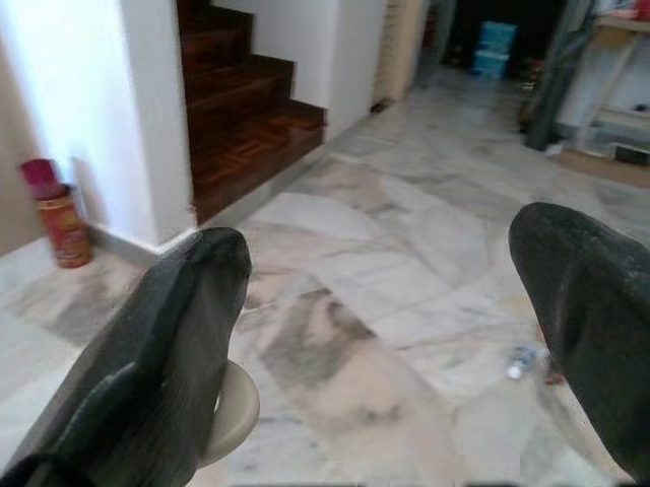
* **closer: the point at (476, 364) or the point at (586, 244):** point at (586, 244)
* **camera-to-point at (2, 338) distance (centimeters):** 96
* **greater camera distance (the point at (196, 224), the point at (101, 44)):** point at (196, 224)
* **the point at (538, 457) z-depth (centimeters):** 88
